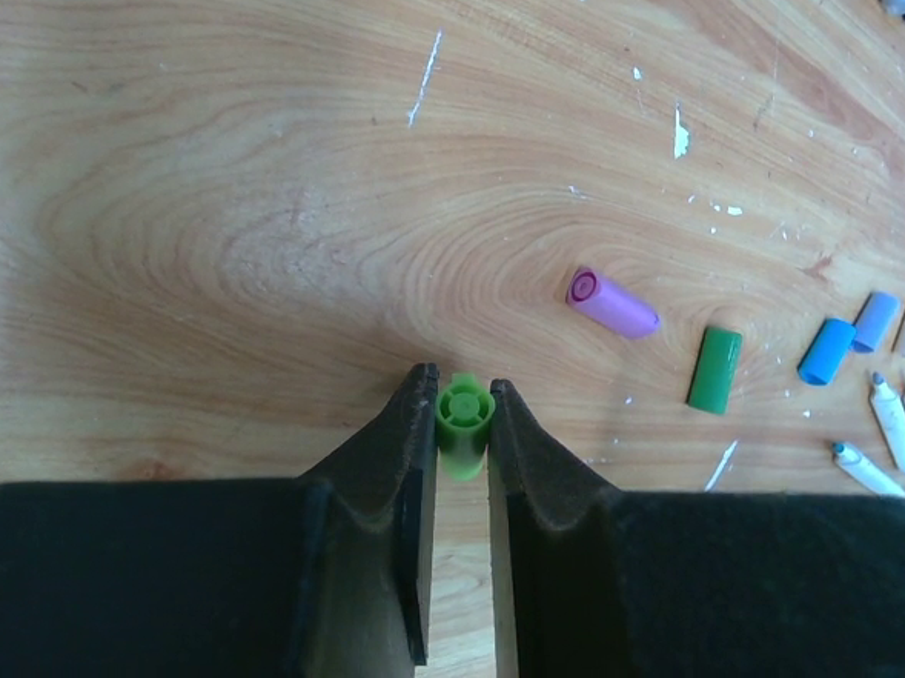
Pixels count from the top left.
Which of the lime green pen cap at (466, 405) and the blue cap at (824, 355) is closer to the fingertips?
lime green pen cap

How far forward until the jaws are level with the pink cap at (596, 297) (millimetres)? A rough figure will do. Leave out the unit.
31

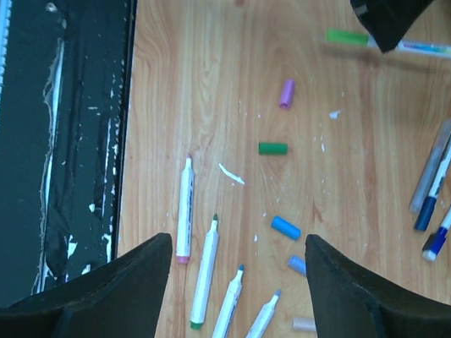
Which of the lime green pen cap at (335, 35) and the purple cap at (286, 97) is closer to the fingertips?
purple cap

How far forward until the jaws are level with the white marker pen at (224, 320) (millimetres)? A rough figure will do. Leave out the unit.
35

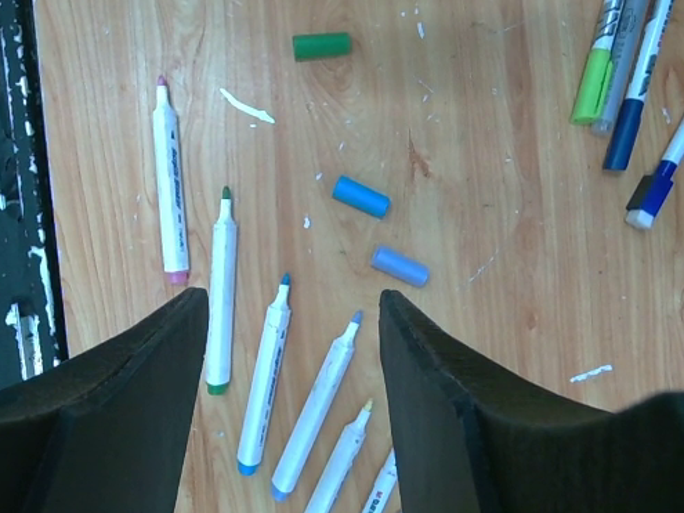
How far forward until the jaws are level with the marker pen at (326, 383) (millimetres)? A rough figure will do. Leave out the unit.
47

